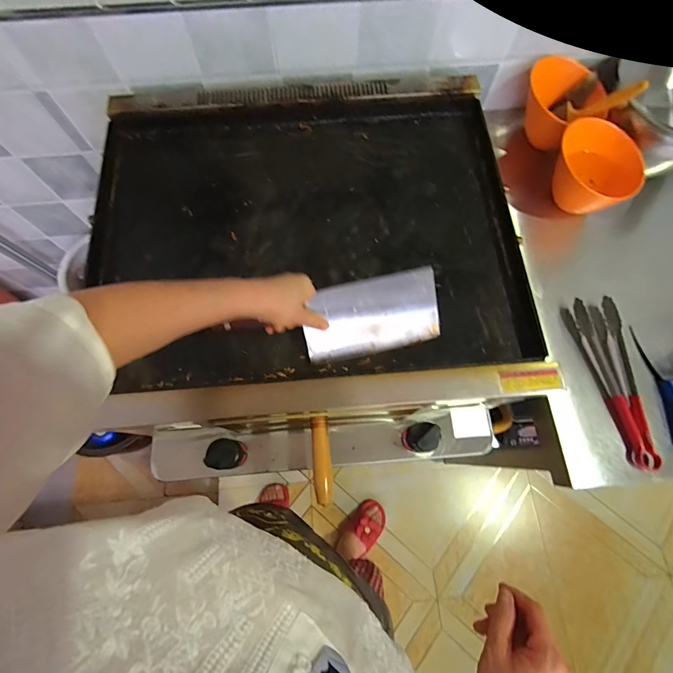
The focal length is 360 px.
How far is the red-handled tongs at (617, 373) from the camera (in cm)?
61.6
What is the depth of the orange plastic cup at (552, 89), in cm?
71.6
